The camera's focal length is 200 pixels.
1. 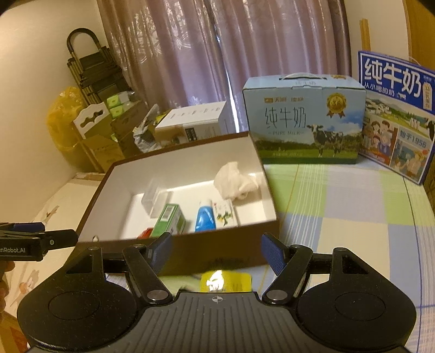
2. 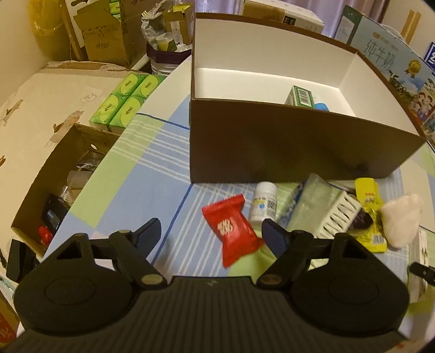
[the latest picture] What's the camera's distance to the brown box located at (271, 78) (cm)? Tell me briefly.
Roughly 36.2 cm.
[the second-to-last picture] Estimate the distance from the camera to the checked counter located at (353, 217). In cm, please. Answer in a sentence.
Its depth is about 32.6 cm.
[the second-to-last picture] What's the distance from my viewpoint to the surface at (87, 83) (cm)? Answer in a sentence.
It's 127.0 cm away.
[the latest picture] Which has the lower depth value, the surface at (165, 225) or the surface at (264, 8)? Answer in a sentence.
Pretty sure it's the surface at (165, 225).
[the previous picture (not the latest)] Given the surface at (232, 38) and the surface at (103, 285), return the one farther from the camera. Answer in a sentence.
The surface at (232, 38) is deeper.
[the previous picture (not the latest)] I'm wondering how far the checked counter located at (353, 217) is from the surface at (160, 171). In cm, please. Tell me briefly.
Just about 43.7 cm.
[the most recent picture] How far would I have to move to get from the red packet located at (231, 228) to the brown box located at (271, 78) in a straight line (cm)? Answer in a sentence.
That's roughly 31.4 cm.
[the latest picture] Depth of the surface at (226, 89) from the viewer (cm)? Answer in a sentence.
I'd estimate 33.0 cm.
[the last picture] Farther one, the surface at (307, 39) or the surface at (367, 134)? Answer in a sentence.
The surface at (307, 39) is more distant.
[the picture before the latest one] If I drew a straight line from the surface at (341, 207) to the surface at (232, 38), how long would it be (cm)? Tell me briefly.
123.0 cm
